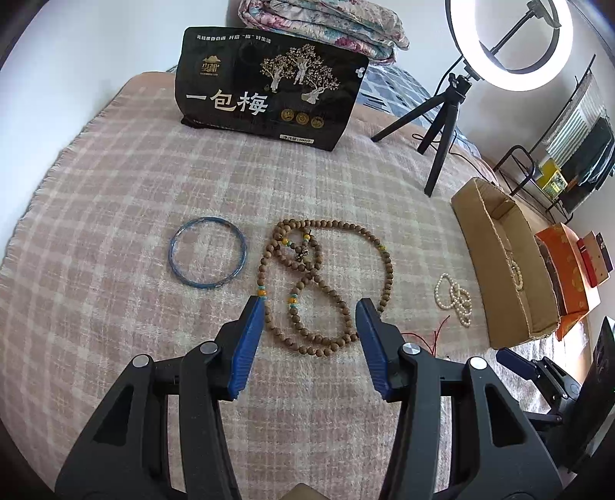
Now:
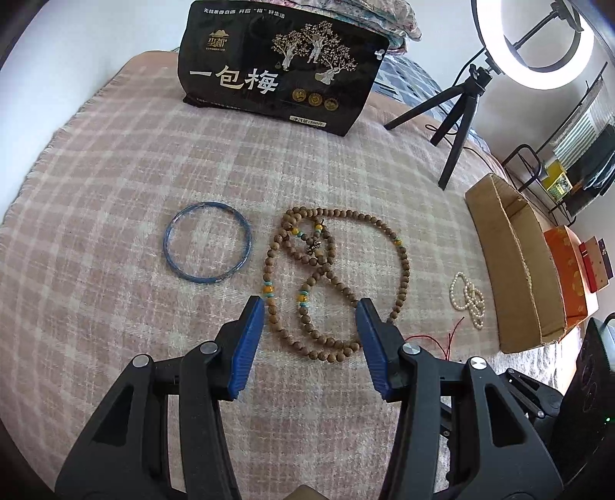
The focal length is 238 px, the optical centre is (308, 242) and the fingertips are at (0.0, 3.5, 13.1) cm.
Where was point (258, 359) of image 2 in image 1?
[255, 356]
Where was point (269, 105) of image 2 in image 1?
[260, 126]
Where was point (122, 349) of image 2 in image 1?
[132, 348]
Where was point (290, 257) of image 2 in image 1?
[281, 264]
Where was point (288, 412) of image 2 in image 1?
[281, 403]
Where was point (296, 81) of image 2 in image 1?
[284, 102]
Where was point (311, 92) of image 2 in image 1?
[298, 112]
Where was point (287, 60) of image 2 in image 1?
[275, 82]
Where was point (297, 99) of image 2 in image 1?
[285, 119]
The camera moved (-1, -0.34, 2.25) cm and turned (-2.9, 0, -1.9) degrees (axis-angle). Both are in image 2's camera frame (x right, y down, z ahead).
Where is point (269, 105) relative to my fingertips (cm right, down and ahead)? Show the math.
In image 1: (260, 126)
Lens distortion: too large to triangulate
Depth ≈ 25.1 cm
Right of the camera ≈ -4.7 cm
Down from the camera ≈ -16.5 cm
From the fingertips = (right, down, depth) − fingertips = (-4.7, -16.5, 25.1) − (0.0, 3.5, 13.1) = (-4.7, -20.0, 12.0) cm
Between the fingers? no
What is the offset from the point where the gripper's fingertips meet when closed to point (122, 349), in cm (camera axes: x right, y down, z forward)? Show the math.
In image 1: (132, 348)
Lens distortion: too large to triangulate
Depth ≈ 11.3 cm
Right of the camera ≈ -12.8 cm
Down from the camera ≈ 7.4 cm
From the fingertips = (right, down, depth) − fingertips = (-12.8, 7.4, 11.3) − (0.0, 3.5, 13.1) = (-12.8, 3.9, -1.8) cm
Between the fingers? no
